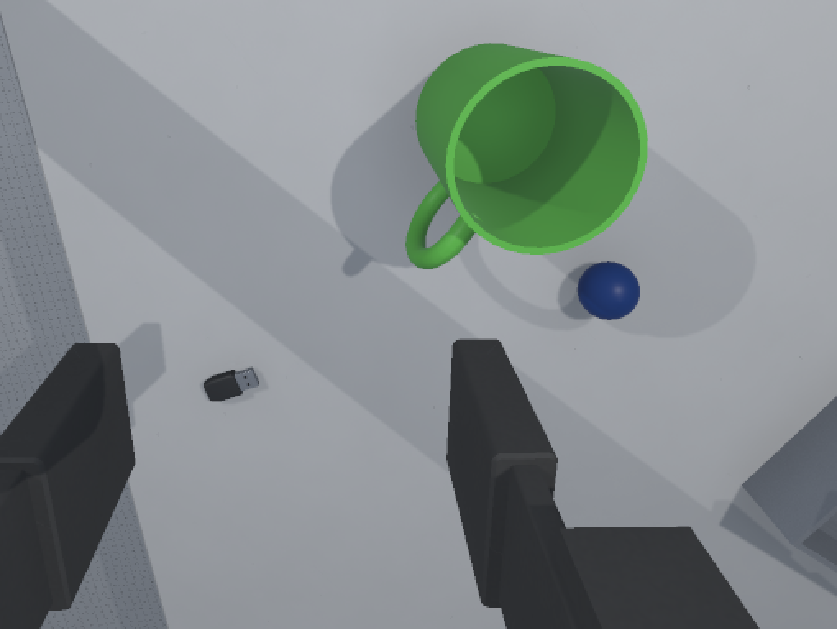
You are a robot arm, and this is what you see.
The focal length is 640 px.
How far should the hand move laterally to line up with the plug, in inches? Left: 2.3 in.
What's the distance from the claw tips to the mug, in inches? Roughly 10.9 in.
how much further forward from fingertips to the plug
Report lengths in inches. Roughly 9.8 in.
